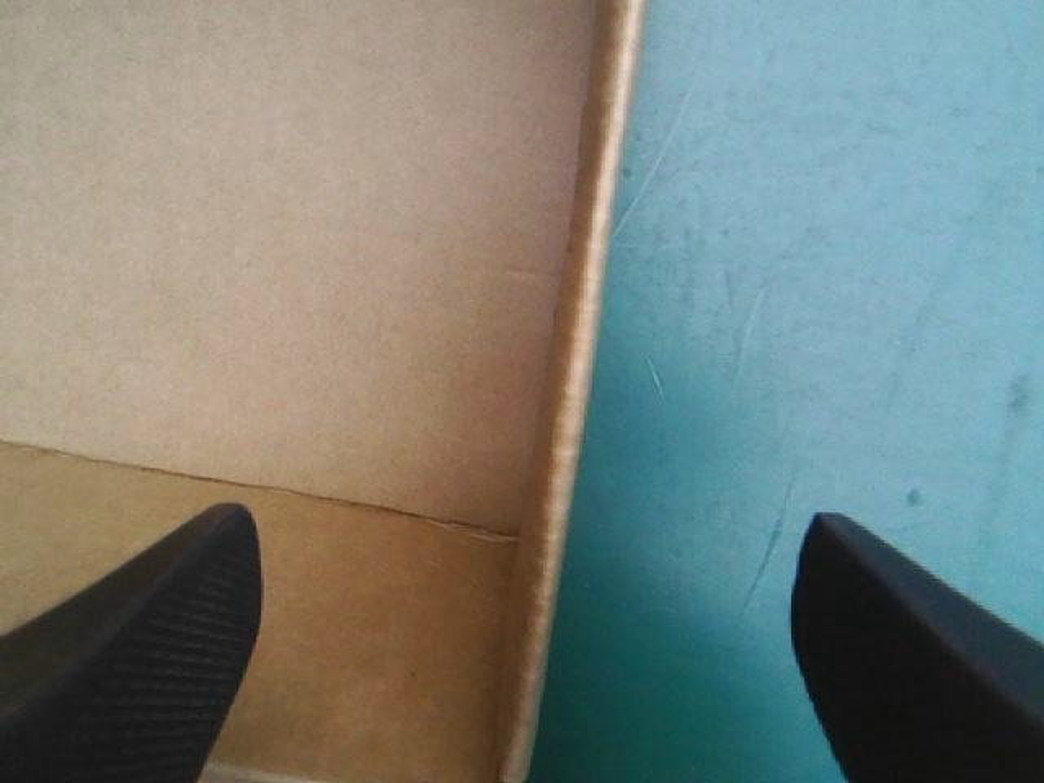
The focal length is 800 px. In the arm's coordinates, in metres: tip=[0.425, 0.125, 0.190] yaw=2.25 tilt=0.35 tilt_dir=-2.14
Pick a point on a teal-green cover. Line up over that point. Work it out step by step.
Teal-green cover: at (824, 325)
Spot straight below the gripper: (565, 459)
Error right in the picture ≈ 0.068 m
Error up in the picture ≈ 0.039 m
Picture right, in the arm's axes = (cos(yaw), sin(yaw)) = (cos(2.25), sin(2.25)) = (-0.628, 0.778)
Picture up, in the arm's axes = (-sin(yaw), cos(yaw)) = (-0.778, -0.628)
Move = error right × picture right + error up × picture up = 0.068 × (-0.628, 0.778) + 0.039 × (-0.778, -0.628) = (-0.073, 0.028) m
New position = tip + move = (0.425, 0.125) + (-0.073, 0.028) = (0.352, 0.153) m
Length of the move = √((-0.073)² + 0.028²) = 0.078 m
Lined up before moving (within 0.02 m)? 0.078 ≥ 0.02, so no
